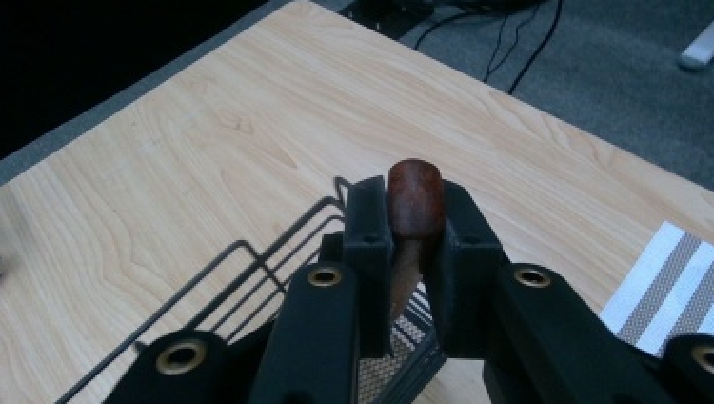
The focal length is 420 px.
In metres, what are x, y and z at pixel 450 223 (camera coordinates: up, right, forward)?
(-0.004, 0.019, 0.084)

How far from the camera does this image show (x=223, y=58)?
1.666 feet

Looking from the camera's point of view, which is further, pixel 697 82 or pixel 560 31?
pixel 560 31

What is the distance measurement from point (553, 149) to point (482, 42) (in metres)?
1.193

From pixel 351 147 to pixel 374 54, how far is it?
0.141 m

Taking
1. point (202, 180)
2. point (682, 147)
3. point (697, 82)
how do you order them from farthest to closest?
point (697, 82), point (682, 147), point (202, 180)

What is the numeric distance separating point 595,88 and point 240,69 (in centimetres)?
113.2

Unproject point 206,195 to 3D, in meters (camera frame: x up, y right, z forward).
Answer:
(0.006, -0.141, 0.390)

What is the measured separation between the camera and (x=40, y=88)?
3.313ft

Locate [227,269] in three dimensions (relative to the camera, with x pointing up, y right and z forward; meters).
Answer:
(-0.055, -0.106, 0.342)

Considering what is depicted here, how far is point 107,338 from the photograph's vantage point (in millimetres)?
324

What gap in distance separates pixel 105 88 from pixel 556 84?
131.6cm

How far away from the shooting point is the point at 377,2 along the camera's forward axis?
4.830ft

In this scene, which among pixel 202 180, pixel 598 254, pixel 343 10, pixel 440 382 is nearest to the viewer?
pixel 440 382

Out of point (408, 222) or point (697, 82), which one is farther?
point (697, 82)

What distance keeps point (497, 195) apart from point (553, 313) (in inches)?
11.65

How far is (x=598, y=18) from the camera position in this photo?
1388mm

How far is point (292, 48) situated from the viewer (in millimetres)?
499

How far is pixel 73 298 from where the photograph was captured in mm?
349

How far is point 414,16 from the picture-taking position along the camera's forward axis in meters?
1.539

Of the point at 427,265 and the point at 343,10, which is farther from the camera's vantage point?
the point at 343,10

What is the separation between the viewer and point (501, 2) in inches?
57.92

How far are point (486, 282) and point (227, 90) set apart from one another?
17.84 inches
